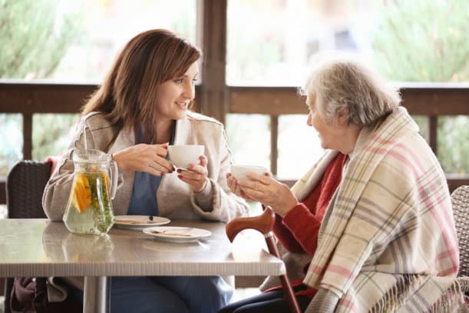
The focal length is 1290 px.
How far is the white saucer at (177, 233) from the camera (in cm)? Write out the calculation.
Edges: (142, 231), (211, 235)
Real size ≈ 16.1 cm
Size in the image = √((211 - 142)² + (235 - 231)²) = 69 px
Depth = focal length × real size / size in the image = 1290 × 16.1 / 69 = 301.0 cm
